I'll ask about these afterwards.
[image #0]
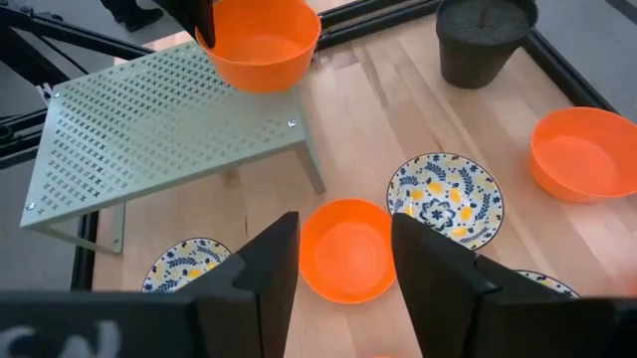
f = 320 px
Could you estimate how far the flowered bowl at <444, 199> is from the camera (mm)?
407
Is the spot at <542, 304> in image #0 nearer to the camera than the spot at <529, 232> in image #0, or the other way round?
spot at <542, 304> in image #0
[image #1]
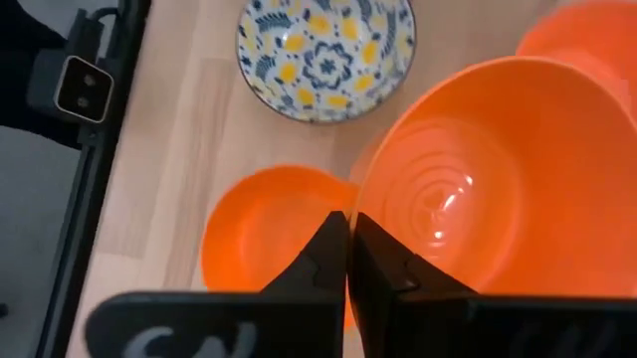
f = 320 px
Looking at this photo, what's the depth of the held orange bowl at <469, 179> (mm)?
148
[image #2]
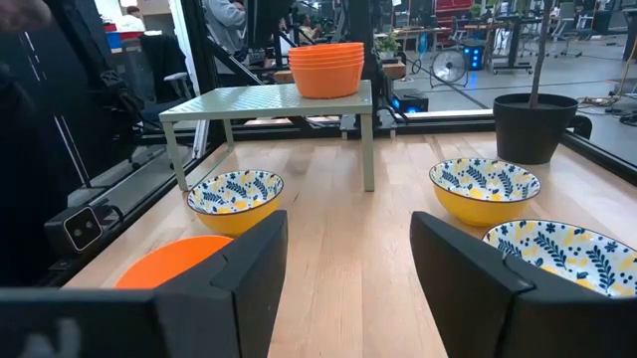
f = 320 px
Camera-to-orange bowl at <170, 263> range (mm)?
327
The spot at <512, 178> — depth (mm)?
405
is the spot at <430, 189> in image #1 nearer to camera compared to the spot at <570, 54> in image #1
Yes.
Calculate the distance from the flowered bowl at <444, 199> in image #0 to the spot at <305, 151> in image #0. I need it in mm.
190
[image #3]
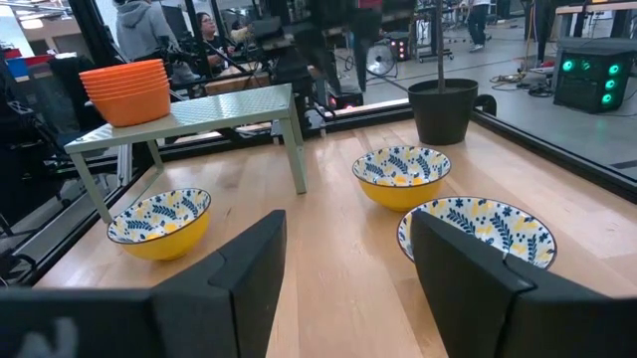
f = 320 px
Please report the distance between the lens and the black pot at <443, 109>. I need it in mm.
606
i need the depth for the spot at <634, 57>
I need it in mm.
2491
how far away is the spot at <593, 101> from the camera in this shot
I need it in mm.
2655
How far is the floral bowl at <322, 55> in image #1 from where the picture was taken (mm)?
268
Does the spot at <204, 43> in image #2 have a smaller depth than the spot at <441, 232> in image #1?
No.
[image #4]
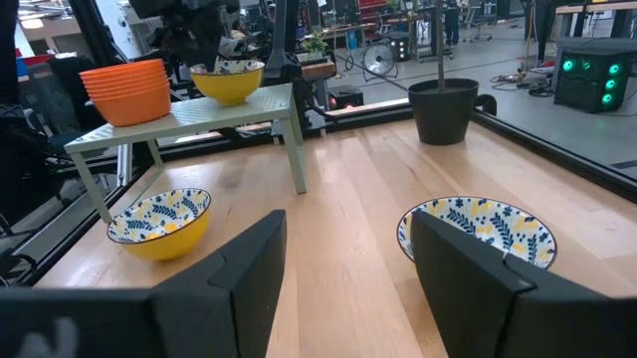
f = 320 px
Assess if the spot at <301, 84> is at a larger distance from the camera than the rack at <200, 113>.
Yes.
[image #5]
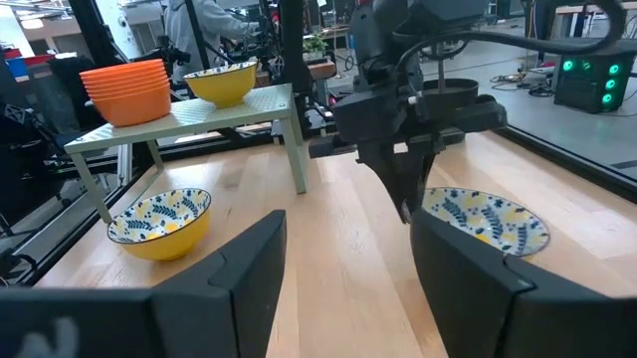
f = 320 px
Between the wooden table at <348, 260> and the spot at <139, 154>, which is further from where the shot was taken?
spot at <139, 154>
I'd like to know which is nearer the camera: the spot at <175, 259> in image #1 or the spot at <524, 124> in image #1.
spot at <524, 124> in image #1
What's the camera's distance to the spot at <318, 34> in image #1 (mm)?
268
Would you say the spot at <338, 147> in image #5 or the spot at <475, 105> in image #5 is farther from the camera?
spot at <338, 147> in image #5
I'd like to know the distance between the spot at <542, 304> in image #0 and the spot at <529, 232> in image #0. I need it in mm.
401
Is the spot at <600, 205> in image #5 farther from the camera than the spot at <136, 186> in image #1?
Yes.
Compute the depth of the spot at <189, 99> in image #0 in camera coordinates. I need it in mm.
402
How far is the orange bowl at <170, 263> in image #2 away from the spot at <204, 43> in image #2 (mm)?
556
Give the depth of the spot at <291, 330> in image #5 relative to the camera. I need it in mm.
306
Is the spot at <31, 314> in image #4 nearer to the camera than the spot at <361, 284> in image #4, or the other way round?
spot at <31, 314> in image #4
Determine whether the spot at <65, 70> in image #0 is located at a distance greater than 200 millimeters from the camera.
Yes.
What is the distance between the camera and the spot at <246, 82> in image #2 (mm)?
765
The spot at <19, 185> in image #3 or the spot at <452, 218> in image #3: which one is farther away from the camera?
spot at <19, 185> in image #3
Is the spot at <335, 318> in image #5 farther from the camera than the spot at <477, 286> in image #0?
Yes.
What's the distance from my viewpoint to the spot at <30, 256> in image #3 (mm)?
496
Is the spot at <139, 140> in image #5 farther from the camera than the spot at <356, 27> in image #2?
No.
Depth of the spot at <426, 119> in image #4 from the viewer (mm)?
636
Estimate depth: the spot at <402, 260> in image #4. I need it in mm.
370
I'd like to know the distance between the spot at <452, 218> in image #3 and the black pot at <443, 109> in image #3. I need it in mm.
328
